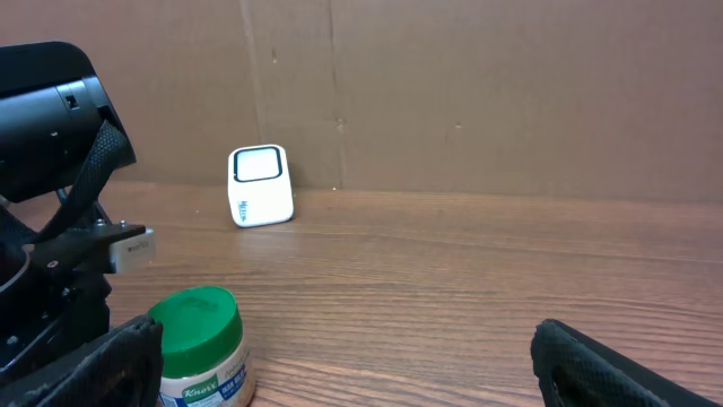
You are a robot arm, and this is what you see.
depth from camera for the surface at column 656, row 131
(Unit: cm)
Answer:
52.0 centimetres
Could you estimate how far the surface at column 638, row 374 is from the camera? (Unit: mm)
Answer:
65 millimetres
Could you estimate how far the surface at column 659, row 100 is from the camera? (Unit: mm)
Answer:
504 millimetres
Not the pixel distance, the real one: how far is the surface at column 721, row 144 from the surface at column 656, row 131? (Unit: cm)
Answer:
8.4 centimetres
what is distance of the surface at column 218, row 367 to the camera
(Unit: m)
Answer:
0.244 metres
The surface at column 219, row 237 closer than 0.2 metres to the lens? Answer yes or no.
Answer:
No
